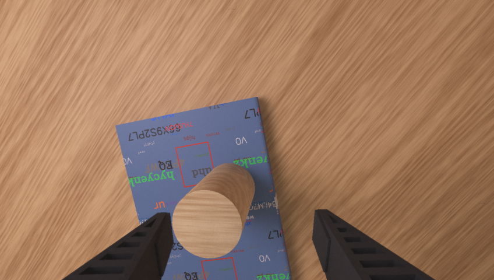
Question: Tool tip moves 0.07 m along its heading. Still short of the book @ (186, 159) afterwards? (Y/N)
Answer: Y

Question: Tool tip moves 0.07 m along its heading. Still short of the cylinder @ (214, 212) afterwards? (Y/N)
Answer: N

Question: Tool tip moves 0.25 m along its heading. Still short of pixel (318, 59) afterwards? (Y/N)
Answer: N

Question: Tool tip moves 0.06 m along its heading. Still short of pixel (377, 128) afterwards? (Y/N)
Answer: Y

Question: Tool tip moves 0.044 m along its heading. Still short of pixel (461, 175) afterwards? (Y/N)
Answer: Y

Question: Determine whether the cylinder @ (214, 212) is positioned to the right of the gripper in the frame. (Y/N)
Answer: N

